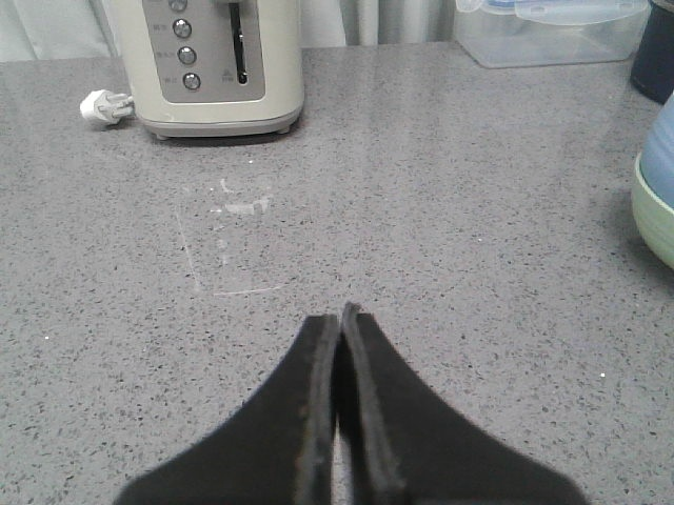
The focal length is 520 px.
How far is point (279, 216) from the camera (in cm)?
38.1
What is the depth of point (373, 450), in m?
0.070
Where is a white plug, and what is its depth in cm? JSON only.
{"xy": [103, 107], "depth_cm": 47.3}
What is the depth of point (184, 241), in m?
0.359
